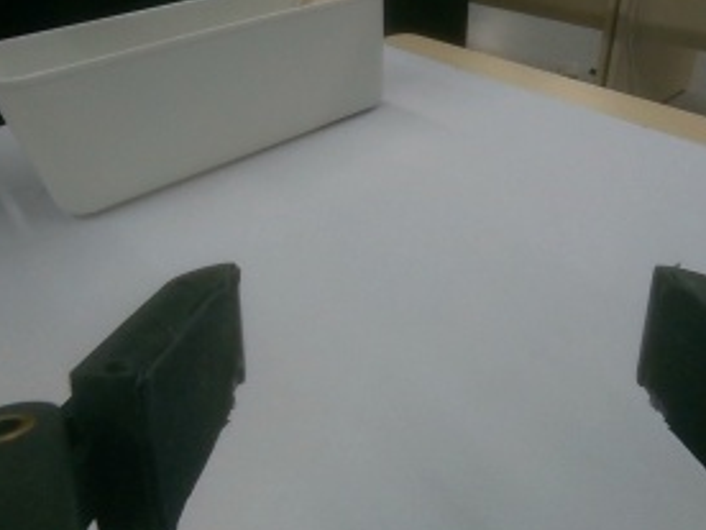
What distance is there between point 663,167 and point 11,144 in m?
0.492

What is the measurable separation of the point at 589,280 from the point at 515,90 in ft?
0.829

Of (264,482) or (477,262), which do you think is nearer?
(264,482)

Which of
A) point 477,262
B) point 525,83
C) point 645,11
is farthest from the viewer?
point 645,11

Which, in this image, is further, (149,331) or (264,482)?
(264,482)

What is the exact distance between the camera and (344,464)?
21.0 centimetres

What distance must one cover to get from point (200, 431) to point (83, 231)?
0.312 metres

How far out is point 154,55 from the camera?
34.1cm

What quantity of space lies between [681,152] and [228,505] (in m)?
0.352

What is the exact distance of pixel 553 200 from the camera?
333 millimetres

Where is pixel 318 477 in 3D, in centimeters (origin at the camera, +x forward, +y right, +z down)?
(20.8, -1.2, 7.9)

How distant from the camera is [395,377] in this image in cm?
24.0

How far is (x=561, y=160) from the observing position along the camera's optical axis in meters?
0.371

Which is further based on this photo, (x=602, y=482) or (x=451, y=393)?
(x=451, y=393)

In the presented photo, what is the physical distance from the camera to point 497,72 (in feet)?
1.863

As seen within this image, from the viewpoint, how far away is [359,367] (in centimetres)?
24.6

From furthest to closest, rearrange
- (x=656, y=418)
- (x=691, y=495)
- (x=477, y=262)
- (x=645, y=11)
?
1. (x=645, y=11)
2. (x=477, y=262)
3. (x=656, y=418)
4. (x=691, y=495)

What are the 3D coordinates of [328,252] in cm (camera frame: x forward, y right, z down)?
(31.5, -1.3, -0.7)

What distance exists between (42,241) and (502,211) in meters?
0.279

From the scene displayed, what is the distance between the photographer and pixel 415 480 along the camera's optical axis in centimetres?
20.2

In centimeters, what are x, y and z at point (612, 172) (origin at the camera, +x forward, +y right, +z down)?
(35.1, 17.0, -6.0)

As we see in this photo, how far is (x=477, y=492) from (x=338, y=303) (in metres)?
0.116

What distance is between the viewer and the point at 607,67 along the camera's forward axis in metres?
1.600
